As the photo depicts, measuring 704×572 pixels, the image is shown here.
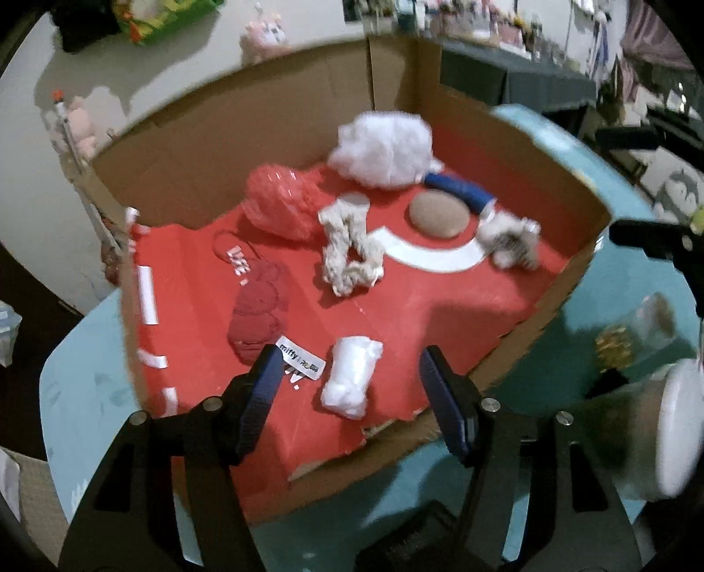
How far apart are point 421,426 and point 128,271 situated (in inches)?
8.76

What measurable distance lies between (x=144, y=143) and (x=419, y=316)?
263 mm

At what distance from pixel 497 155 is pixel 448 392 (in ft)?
0.846

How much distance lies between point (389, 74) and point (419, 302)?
0.245 metres

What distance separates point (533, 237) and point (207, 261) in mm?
296

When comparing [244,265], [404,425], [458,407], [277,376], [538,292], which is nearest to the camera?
[458,407]

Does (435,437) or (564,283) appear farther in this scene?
(564,283)

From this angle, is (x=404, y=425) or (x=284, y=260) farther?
(x=284, y=260)

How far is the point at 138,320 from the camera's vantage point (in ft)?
0.466

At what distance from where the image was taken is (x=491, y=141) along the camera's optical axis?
22.8 cm

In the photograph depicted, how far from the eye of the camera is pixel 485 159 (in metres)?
0.247

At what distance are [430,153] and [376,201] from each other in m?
0.070

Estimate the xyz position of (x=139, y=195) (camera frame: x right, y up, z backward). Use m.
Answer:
(-0.192, 0.078, -0.184)

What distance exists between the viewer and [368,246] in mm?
200

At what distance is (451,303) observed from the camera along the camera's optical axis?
0.620 feet

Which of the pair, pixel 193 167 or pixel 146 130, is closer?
pixel 146 130

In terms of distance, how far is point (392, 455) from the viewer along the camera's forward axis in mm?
113

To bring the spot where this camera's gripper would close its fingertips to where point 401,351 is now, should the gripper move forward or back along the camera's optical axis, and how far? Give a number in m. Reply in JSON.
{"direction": "forward", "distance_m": 0.043}

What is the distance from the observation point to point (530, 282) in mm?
191

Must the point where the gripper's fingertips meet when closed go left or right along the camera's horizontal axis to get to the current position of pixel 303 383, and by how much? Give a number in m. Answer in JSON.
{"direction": "left", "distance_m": 0.030}

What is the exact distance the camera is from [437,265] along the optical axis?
0.208m

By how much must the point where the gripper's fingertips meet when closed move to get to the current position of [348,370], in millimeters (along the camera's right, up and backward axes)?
(-1, -17, -21)

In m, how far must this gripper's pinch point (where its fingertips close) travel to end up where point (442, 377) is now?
0.054

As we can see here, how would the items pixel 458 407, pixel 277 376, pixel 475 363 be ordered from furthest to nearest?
1. pixel 475 363
2. pixel 277 376
3. pixel 458 407

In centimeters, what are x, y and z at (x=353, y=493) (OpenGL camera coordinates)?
(0.2, -13.3, -13.2)

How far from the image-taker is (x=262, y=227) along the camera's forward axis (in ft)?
0.707

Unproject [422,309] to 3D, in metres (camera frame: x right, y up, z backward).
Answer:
(0.052, -0.021, -0.189)
